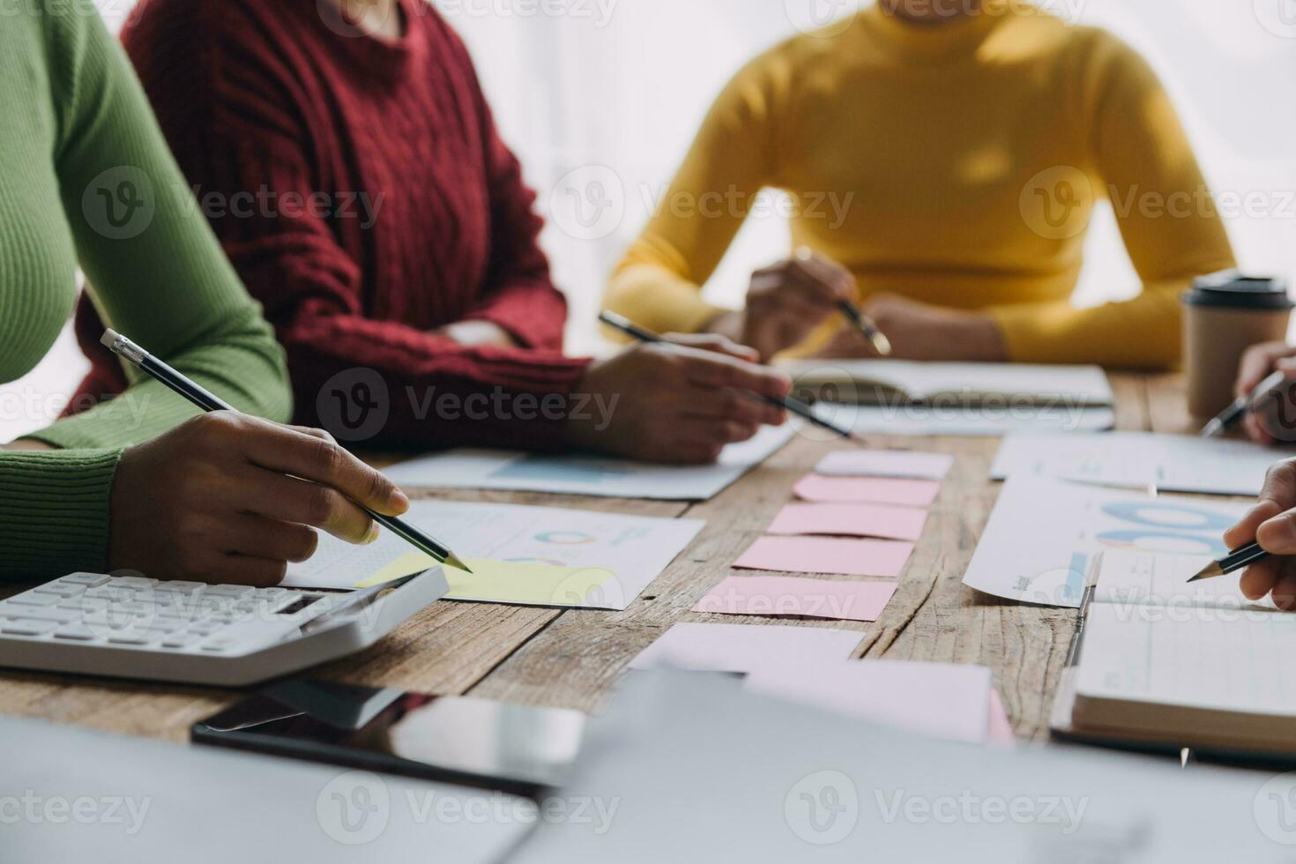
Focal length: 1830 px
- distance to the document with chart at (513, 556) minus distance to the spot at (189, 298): -15 centimeters
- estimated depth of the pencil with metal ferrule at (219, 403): 82 centimeters
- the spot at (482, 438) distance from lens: 108 centimeters
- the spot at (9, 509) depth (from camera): 81 centimeters
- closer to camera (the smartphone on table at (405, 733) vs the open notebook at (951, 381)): The smartphone on table
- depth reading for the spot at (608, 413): 107 centimeters
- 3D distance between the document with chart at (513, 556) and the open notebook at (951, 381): 48 centimeters
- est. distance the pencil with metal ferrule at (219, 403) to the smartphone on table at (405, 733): 22 centimeters
